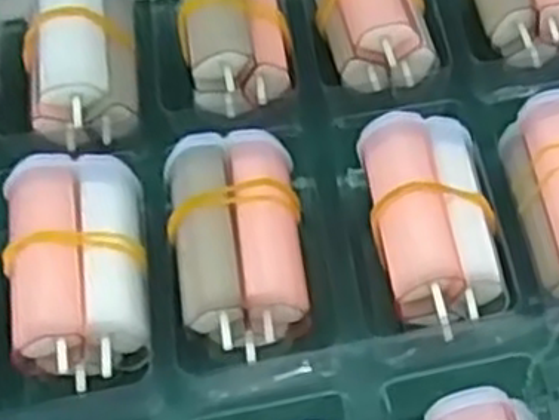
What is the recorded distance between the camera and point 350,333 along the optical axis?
0.873 ft

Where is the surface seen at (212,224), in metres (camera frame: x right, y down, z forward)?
(-0.018, 0.005, 0.286)

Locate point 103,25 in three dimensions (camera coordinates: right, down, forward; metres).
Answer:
(-0.057, -0.062, 0.354)

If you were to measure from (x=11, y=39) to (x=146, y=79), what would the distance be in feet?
0.16

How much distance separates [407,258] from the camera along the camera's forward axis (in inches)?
10.66

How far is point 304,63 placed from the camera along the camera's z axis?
0.33 meters

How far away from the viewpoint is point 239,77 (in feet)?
1.09

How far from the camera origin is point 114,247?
0.29 metres

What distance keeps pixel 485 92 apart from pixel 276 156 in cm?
8.6

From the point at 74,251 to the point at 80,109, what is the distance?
0.07 metres

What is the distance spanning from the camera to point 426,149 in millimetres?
292

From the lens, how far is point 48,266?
0.28m

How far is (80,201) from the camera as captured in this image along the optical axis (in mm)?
301

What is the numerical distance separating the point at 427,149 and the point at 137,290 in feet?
0.32

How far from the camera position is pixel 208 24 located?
0.34 metres

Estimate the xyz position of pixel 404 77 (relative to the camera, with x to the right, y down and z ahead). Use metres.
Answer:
(0.044, -0.046, 0.333)
